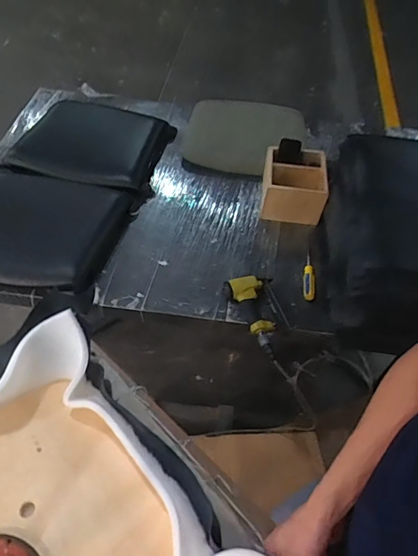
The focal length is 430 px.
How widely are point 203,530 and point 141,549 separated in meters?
0.083

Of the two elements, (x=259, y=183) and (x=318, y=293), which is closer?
(x=318, y=293)

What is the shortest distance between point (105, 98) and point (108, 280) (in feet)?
3.227

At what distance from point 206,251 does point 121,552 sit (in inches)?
35.69

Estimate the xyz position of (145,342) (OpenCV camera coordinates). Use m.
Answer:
(-0.292, 0.298, 1.949)

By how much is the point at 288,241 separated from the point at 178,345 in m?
0.830

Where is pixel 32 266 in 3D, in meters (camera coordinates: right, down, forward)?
(-0.515, -0.032, 1.238)

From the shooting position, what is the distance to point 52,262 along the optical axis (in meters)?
1.251

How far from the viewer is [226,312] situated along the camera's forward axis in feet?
3.881

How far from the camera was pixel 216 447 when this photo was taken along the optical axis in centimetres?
142.9

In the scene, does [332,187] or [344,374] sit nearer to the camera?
[332,187]

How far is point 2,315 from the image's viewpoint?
2.121 meters

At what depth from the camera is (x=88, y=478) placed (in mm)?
583

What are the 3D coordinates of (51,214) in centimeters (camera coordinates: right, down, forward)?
(-48.2, -19.4, 130.5)

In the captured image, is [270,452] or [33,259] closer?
[33,259]

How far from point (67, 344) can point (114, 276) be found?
1.985 feet

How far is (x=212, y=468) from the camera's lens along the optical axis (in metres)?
0.654

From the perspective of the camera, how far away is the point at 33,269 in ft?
4.059

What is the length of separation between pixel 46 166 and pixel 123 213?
36.0cm

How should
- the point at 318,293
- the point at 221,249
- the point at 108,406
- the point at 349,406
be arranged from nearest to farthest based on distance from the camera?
1. the point at 108,406
2. the point at 318,293
3. the point at 221,249
4. the point at 349,406

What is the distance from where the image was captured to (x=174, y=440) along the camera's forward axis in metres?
0.668

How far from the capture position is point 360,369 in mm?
1918

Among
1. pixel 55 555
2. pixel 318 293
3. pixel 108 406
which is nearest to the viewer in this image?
pixel 55 555
